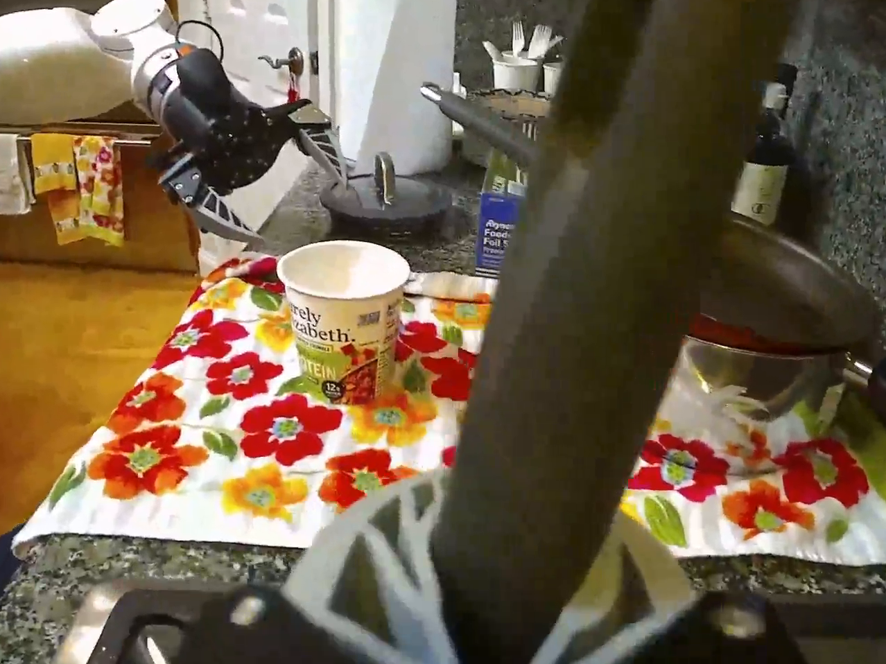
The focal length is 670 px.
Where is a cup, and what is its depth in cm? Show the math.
Location: (343, 366)
Endpoints: (336, 240), (374, 399)
Size in pixels = sqrt((374 - 336)**2 + (399 - 240)**2) = 163 px
True size ~ 12.1 cm
Distance = focal length * true size / size in pixels = 670 * 12.1 / 163 = 49.7 cm
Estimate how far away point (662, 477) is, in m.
0.427
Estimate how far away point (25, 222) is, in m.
2.354
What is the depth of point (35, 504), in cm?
146.1
